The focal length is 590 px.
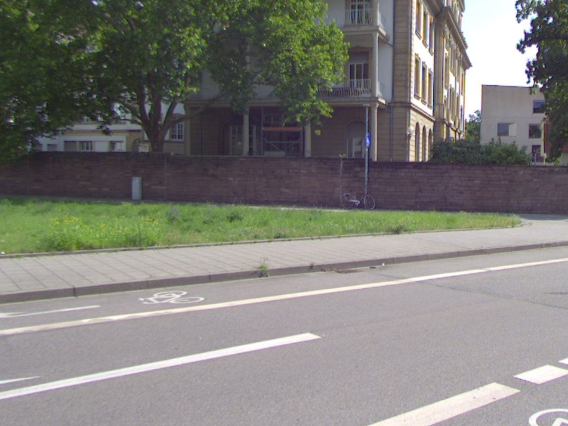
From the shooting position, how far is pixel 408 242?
13.8 metres

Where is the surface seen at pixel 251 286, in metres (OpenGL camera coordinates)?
(-0.46, -1.07, -9.14)

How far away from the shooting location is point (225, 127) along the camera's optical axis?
44.3m

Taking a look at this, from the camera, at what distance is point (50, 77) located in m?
28.6

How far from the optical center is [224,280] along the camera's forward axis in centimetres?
980

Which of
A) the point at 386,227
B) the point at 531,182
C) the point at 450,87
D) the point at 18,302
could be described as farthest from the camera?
the point at 450,87

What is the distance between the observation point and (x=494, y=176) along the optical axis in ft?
87.4

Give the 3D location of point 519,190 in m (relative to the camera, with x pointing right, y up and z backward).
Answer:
(11.15, 1.02, -26.73)

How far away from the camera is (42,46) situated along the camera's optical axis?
89.1 feet

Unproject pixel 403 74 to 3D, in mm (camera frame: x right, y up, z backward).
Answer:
(8006, 8858, -38545)

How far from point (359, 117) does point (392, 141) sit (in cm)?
287

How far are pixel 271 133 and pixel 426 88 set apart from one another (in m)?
13.0

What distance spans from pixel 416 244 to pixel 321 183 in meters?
14.5

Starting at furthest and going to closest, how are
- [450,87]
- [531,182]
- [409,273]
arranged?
[450,87] > [531,182] > [409,273]

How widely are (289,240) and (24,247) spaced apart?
5.39m

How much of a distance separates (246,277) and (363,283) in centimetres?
196

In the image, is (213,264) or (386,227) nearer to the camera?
(213,264)

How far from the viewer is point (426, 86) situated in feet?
149

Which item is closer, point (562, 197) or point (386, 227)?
point (386, 227)

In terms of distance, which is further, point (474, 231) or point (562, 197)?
point (562, 197)

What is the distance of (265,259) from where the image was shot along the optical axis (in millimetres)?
10529

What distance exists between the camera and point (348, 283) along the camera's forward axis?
30.7 feet

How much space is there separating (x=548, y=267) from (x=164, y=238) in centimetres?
772
